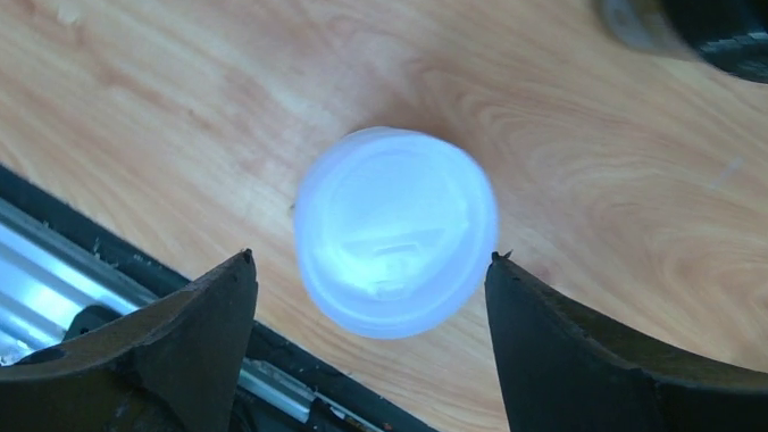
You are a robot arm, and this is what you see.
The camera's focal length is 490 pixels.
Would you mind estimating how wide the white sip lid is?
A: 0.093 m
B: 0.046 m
A

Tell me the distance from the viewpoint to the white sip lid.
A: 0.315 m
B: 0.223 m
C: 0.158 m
B

